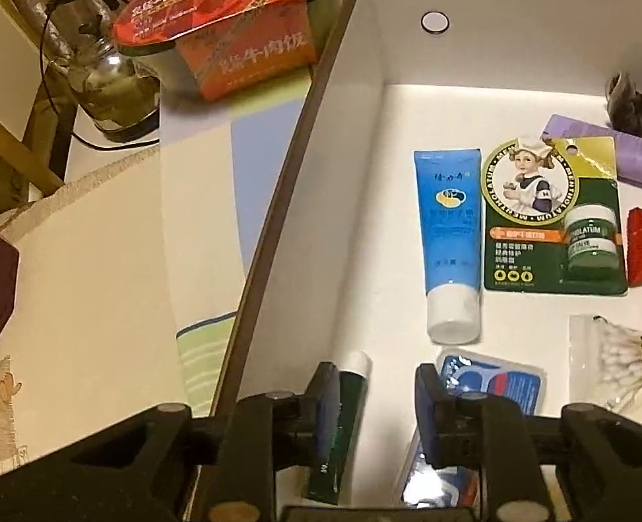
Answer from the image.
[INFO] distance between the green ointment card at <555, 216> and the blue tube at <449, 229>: 7.1 centimetres.
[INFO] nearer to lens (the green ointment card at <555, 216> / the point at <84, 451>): The point at <84, 451>.
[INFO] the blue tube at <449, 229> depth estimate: 26.9 centimetres.
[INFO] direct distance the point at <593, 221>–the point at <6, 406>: 79.1 centimetres.
